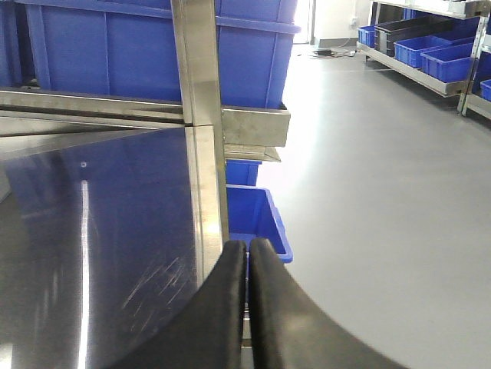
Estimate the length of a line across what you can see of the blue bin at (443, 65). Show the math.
True span ≈ 38.4 cm
Edges: (422, 69), (471, 61)
Apparent span = √((471 - 422)² + (69 - 61)²) = 50 px
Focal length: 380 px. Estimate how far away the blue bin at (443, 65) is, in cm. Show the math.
Distance from the camera = focal length × true span / apparent span = 380 × 38.4 / 50 = 291.8 cm
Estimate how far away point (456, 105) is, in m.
3.050
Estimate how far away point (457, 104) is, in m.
3.076
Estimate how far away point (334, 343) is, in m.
0.065
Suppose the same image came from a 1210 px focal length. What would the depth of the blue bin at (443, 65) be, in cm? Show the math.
Distance from the camera = focal length × true span / apparent span = 1210 × 38.4 / 50 = 929.3 cm
